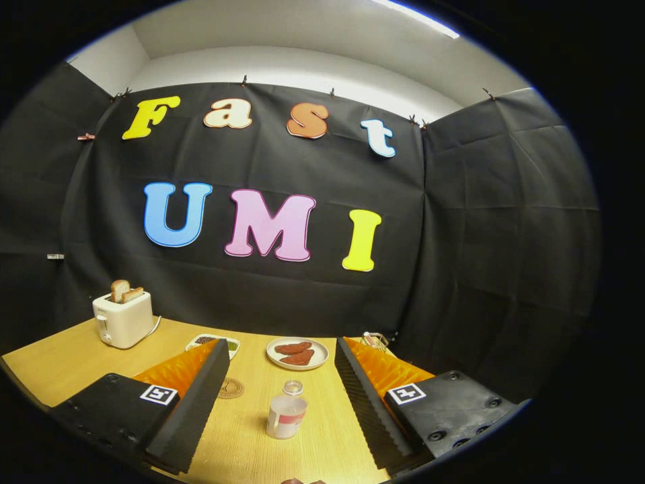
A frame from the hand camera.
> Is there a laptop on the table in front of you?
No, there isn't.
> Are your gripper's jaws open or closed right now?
My gripper is open, with a wide gap between its two jaws.
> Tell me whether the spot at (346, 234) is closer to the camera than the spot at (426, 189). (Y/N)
Y
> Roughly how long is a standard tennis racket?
A standard adult tennis racket is about 27 inches, or 69 centimetres, long.
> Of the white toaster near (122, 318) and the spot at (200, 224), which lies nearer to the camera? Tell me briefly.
The white toaster near (122, 318) is nearer.
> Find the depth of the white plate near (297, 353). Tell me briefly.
23.8 in, roughly.
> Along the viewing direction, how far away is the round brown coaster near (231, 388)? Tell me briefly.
The depth is 14.3 in.
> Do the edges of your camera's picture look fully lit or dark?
The edges and corners are dark, with a rounded fisheye view in the middle.
